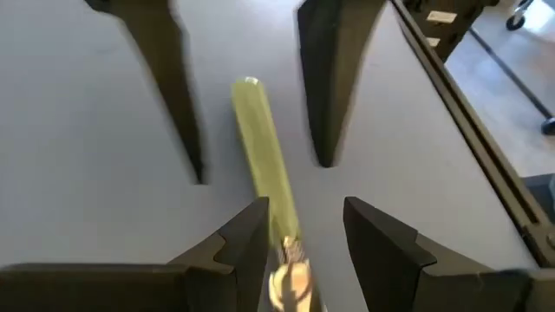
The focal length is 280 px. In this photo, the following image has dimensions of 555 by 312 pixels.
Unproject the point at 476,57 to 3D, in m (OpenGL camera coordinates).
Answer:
(1.426, 0.735, -2.015)

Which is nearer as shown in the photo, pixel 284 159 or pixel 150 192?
pixel 150 192

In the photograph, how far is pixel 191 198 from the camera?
12.4 centimetres

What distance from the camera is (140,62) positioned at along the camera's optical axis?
0.560 feet

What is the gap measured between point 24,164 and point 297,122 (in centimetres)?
12.9

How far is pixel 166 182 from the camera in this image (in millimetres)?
126

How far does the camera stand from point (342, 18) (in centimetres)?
8.8

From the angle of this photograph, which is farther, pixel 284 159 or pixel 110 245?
pixel 284 159

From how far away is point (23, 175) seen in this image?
11.8 centimetres

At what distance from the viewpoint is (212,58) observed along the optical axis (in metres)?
0.183

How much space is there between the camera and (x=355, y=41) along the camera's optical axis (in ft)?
0.294

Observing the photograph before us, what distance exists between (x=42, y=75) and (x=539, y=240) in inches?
10.68

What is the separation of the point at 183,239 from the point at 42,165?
7.2 cm

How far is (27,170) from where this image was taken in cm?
12.0

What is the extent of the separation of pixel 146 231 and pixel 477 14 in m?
0.554

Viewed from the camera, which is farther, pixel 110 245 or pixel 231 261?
pixel 110 245

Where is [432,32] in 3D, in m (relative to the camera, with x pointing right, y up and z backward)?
(0.251, 0.209, -0.459)

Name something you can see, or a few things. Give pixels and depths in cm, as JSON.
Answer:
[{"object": "knife", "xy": [261, 156], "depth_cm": 13.4}]
